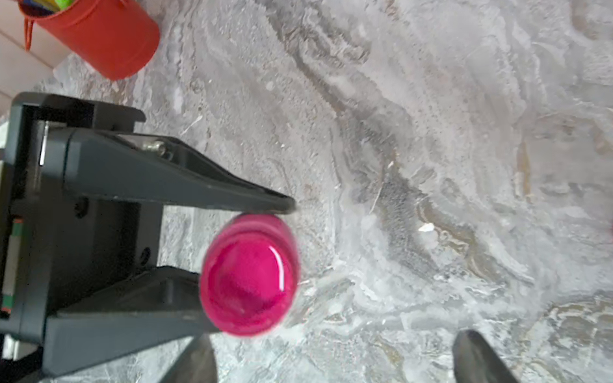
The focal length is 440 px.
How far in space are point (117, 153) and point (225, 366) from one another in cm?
28.3

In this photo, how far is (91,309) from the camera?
6.74 inches

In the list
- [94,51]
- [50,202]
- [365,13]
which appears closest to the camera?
[50,202]

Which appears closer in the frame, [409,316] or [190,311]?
[190,311]

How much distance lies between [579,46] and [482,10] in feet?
0.324

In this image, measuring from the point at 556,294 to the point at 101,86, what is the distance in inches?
21.13

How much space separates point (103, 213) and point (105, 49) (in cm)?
38.8

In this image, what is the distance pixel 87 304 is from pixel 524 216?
318 millimetres

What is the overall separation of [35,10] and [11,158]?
39.5cm

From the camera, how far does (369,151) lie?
416 mm

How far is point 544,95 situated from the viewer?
0.376 meters

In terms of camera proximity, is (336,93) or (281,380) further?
(336,93)

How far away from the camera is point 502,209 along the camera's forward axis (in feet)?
1.194

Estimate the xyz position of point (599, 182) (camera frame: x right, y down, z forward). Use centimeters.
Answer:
(24.0, -0.7, 34.4)

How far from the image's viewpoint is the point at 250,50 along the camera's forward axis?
1.639 feet

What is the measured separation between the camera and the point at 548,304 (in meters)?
0.335

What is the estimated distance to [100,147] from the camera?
0.530ft

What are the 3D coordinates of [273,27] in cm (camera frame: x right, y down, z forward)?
(-3.9, -18.3, 49.9)

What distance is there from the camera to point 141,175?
166 millimetres

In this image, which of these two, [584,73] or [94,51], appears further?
[94,51]

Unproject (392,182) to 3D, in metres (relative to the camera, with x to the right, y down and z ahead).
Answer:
(0.080, -0.010, 0.401)

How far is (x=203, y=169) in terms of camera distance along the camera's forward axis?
0.668ft

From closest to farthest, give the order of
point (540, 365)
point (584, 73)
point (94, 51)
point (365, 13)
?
1. point (540, 365)
2. point (584, 73)
3. point (365, 13)
4. point (94, 51)
